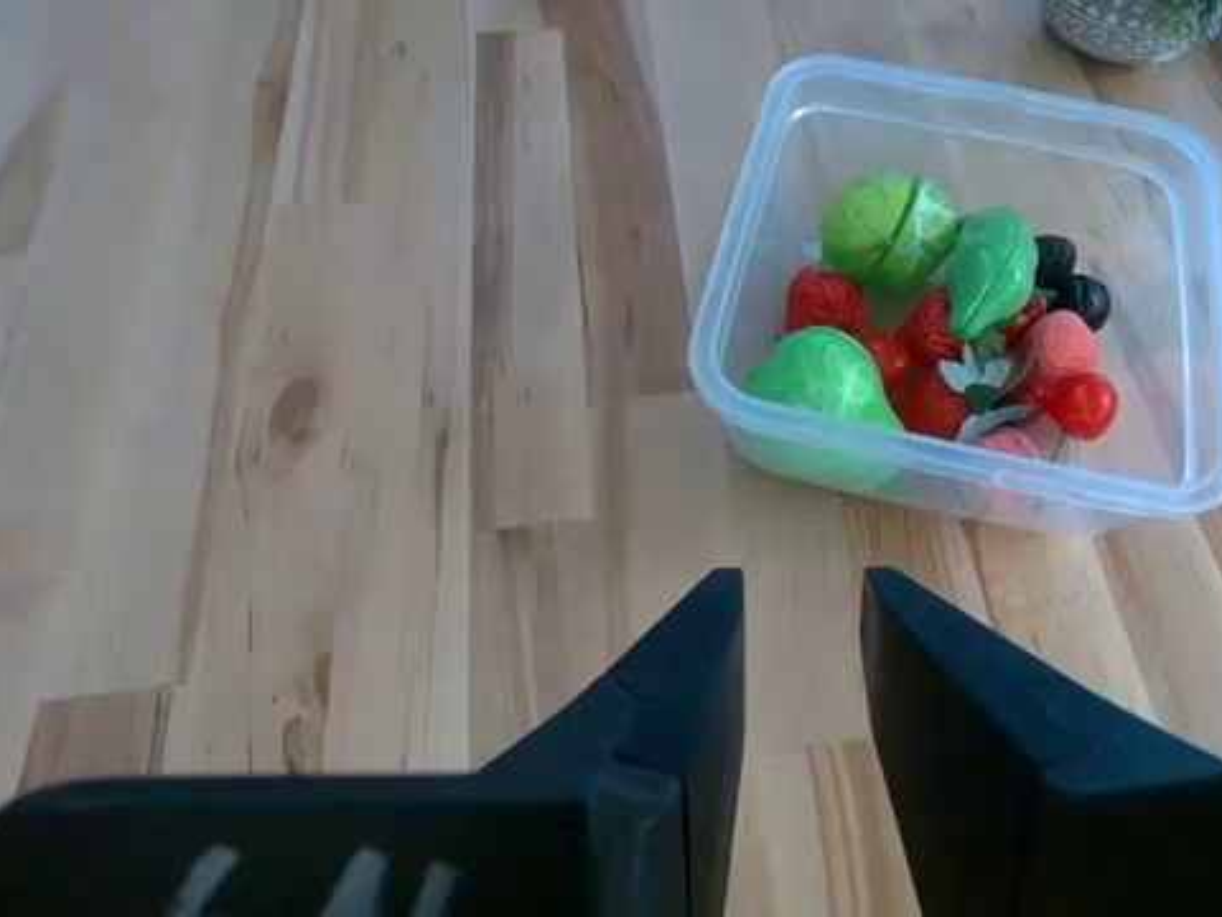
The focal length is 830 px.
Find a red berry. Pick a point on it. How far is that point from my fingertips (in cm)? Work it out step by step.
Where the fingertips would meet: pixel (810, 605), depth: about 10.9 cm
Red berry: pixel (1080, 403), depth: about 30.4 cm
Forward = object depth - fingertip depth = 30.4 - 10.9 = 19.5 cm
Right of the fingertips: about 11.8 cm
Down from the fingertips: about -4.1 cm
Distance = sqrt(forward^2 + right^2 + down^2) = sqrt(19.5^2 + 11.8^2 + (-4.1)^2) = 23.2 cm
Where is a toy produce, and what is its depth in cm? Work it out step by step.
Position in the image: (887, 217)
Opposite edges: (823, 233), (955, 233)
Apparent size = 955 - 823 = 132 px
Physical size: about 5.0 cm
Distance from the camera = focal length * physical size / apparent size = 830 * 5.0 / 132 = 31.4 cm
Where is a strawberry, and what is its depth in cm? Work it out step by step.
Position in the image: (826, 294)
Opposite edges: (787, 300), (864, 300)
Apparent size = 864 - 787 = 77 px
Physical size: about 2.9 cm
Distance from the camera = focal length * physical size / apparent size = 830 * 2.9 / 77 = 31.3 cm
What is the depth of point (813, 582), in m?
0.285
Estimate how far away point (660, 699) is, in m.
0.070
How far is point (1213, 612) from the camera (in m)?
0.290
